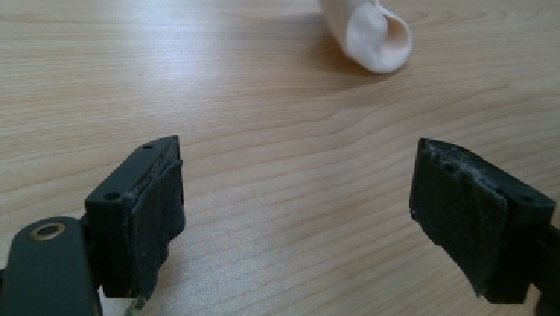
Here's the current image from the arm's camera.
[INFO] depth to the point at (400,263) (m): 0.130
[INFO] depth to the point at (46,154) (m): 0.117
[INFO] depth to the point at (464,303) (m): 0.127
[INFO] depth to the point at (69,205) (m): 0.108
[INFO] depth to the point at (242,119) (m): 0.154
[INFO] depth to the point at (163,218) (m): 0.080
